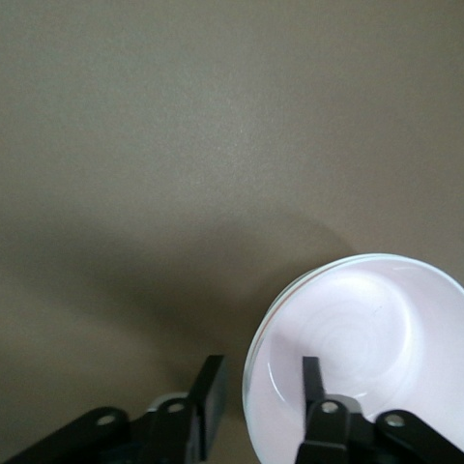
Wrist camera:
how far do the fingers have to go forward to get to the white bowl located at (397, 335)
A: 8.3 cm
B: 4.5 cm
B
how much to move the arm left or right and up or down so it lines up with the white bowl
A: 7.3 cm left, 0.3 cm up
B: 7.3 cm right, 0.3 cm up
B
